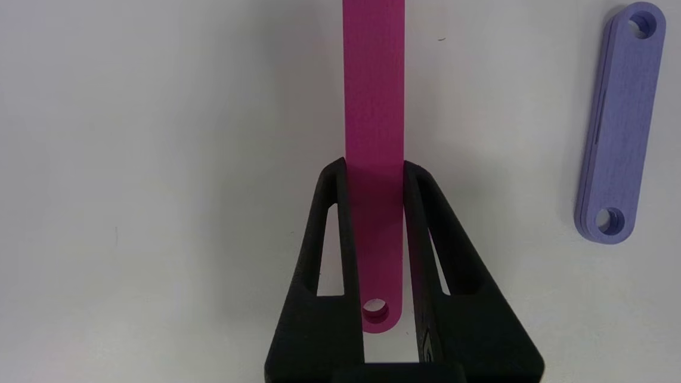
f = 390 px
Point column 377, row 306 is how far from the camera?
Somewhere near 133 millimeters.

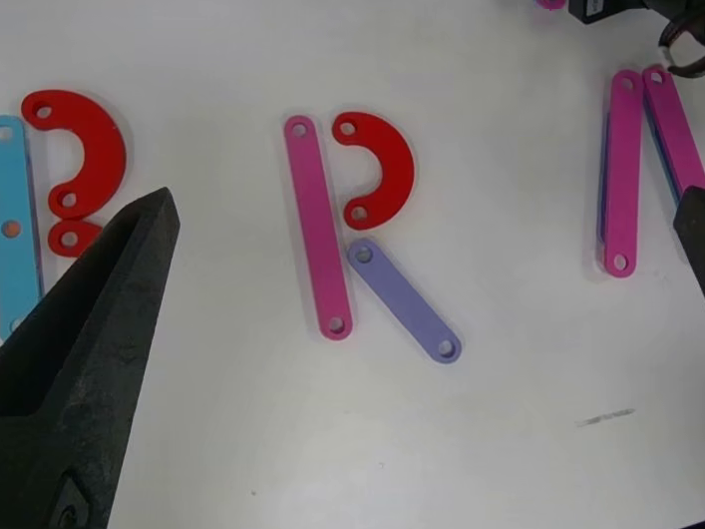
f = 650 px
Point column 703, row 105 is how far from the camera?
Somewhere near 407 millimeters.

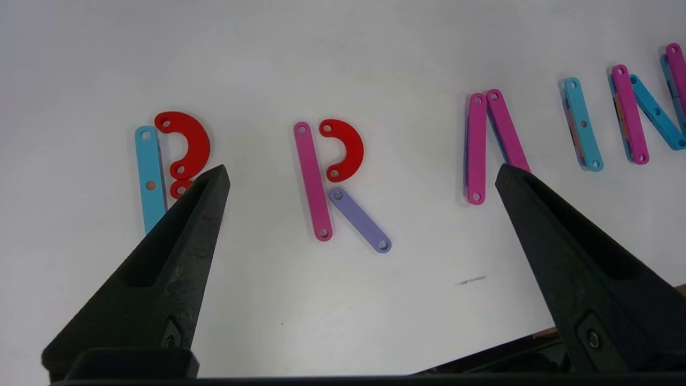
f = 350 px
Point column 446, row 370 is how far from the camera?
Somewhere near 362 millimeters.

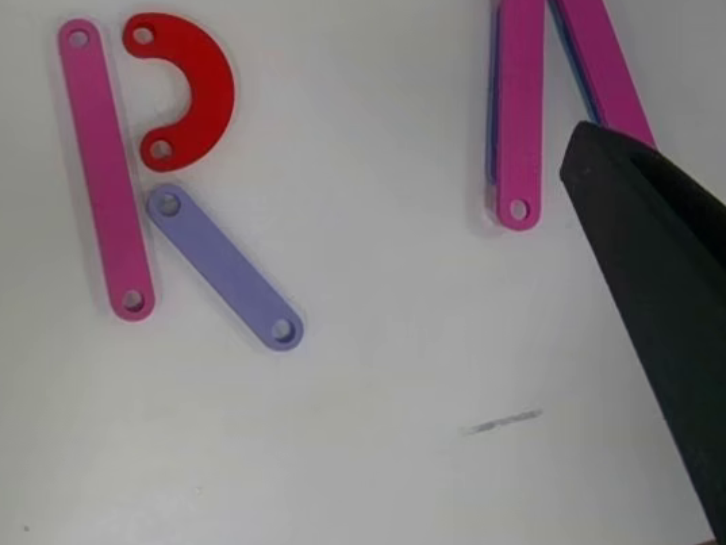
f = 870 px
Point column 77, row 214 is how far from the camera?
Somewhere near 347 millimeters.

